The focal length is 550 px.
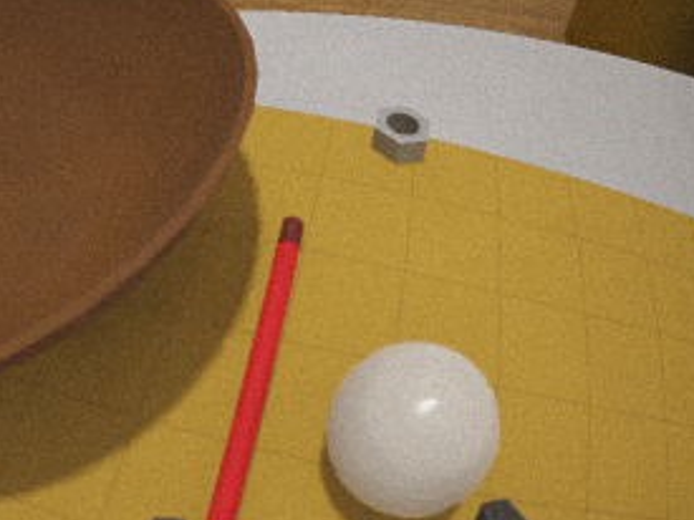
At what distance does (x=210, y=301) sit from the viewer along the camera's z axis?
0.15m

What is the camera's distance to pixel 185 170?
0.490 ft

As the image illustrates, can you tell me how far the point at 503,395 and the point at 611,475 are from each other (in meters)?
0.04

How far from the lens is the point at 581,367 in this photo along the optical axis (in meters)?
0.16

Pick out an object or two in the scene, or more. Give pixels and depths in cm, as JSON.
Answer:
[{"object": "ball", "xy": [412, 430], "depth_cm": 10.2}, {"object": "pen", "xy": [251, 397], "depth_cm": 13.2}, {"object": "nut", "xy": [397, 145], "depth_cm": 18.9}]

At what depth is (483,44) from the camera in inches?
10.12

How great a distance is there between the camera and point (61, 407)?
0.420 ft

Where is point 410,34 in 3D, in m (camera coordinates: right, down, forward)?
(0.034, -0.108, 0.252)

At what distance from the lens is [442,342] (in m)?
0.16

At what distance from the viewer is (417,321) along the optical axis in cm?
16.1

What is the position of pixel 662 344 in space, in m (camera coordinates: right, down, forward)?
(0.112, 0.027, 0.171)

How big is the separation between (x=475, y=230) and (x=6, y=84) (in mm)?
185

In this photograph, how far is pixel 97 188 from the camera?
0.547 ft
